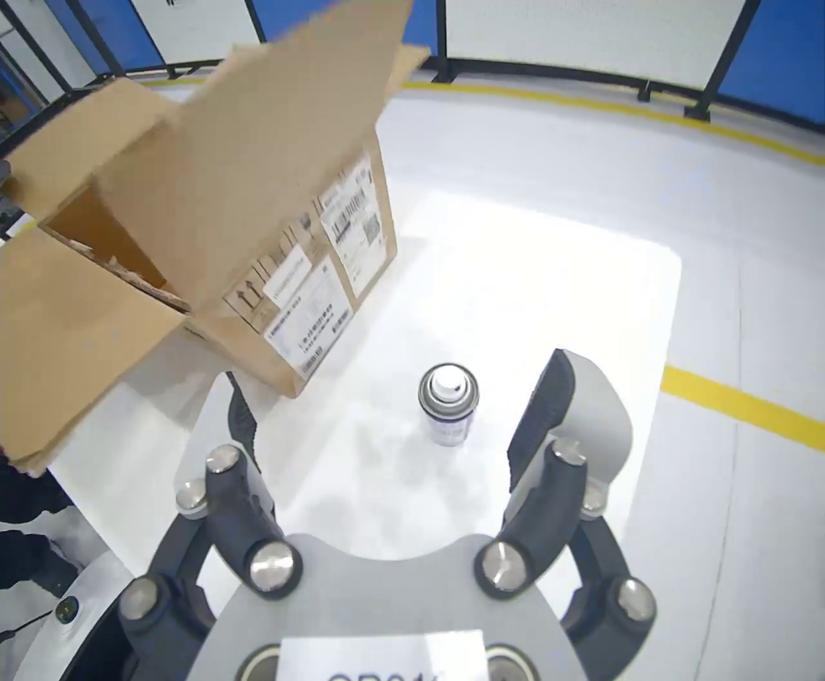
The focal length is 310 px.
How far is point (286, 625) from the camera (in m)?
0.051
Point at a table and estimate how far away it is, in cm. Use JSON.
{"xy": [546, 291], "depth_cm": 35.7}
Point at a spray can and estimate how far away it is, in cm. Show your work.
Pixel: (448, 403)
Endpoints: (419, 404), (477, 404)
Size in the image = 477 - 419 = 58 px
Physical size ≈ 4.0 cm
Distance from the camera = focal length × physical size / size in the image = 310 × 4.0 / 58 = 21.4 cm
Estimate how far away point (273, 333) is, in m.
0.273
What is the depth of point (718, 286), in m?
1.032
